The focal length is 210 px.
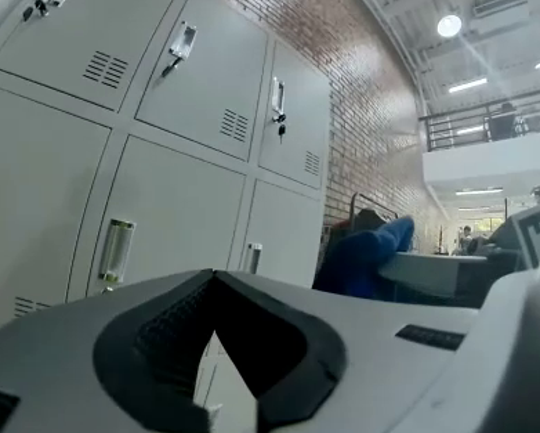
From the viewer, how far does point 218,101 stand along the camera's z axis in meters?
0.388

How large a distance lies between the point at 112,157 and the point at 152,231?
146mm

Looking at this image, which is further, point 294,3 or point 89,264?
point 294,3

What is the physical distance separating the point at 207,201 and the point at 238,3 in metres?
1.320

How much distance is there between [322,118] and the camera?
0.655m

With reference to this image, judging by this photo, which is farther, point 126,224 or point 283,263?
point 283,263

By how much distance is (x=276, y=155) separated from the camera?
51.5 centimetres

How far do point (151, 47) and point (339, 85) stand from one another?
1.750m

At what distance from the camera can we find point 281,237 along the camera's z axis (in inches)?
21.43

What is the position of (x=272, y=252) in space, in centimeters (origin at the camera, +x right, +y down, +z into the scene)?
(0.8, 8.8, 52.8)

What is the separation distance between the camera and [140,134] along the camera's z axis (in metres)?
0.289

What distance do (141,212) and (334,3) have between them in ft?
10.059

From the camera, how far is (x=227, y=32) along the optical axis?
1.251 feet

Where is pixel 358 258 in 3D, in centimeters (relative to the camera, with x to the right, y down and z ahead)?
(6.9, 3.4, 16.8)

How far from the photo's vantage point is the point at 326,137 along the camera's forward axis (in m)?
0.672

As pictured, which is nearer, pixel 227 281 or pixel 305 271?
pixel 227 281

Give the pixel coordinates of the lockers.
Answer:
(296, 116)

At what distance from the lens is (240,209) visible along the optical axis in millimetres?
452
